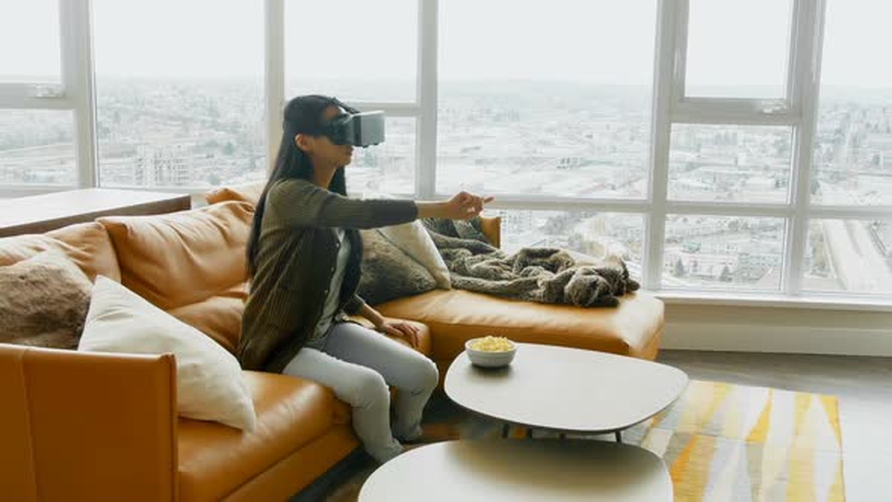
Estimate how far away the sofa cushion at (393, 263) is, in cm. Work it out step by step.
Opposite edges: (359, 285), (438, 285)
Physical size ~ 29.9 cm
Size in the image = 438 - 359 = 79 px
Focal length ~ 970 px
Distance from the camera = focal length * physical size / size in the image = 970 * 29.9 / 79 = 367.1 cm
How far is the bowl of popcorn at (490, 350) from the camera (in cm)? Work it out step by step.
Opposite edges: (465, 351), (516, 351)
Physical size ~ 14.9 cm
Size in the image = 516 - 465 = 51 px
Distance from the camera = focal length * physical size / size in the image = 970 * 14.9 / 51 = 283.4 cm
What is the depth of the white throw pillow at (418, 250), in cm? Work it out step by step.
Opposite edges: (380, 228), (449, 289)
Physical size ~ 36.3 cm
Size in the image = sqrt((449 - 380)**2 + (289 - 228)**2) = 92 px
Distance from the camera = focal length * physical size / size in the image = 970 * 36.3 / 92 = 382.7 cm
